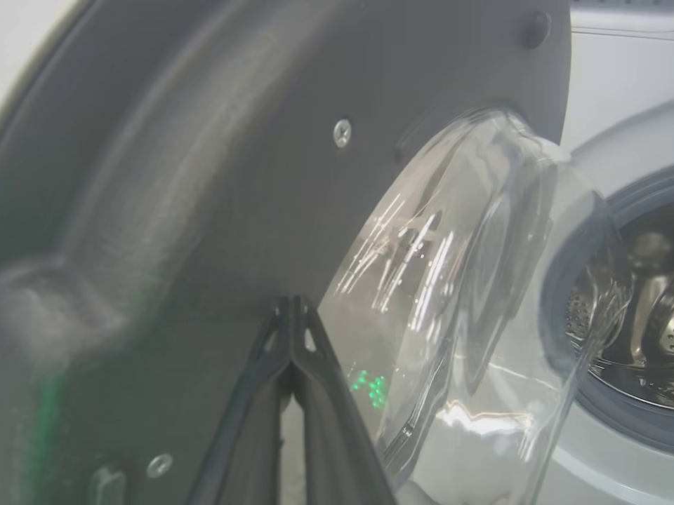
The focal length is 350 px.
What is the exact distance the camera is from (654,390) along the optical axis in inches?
16.28

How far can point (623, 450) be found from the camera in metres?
0.435

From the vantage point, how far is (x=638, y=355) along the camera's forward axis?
1.376ft

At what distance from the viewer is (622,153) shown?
0.359 m

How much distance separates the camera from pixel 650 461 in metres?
0.422

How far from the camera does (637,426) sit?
426 mm

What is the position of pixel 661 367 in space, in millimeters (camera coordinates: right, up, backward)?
(357, -128, -410)

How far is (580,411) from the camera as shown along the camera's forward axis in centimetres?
45.3

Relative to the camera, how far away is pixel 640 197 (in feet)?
1.185

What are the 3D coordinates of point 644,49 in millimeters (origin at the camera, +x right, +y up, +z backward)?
(276, 183, -323)

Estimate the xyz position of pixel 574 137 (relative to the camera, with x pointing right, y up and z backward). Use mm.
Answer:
(242, 118, -374)

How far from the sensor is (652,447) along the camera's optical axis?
1.376 feet
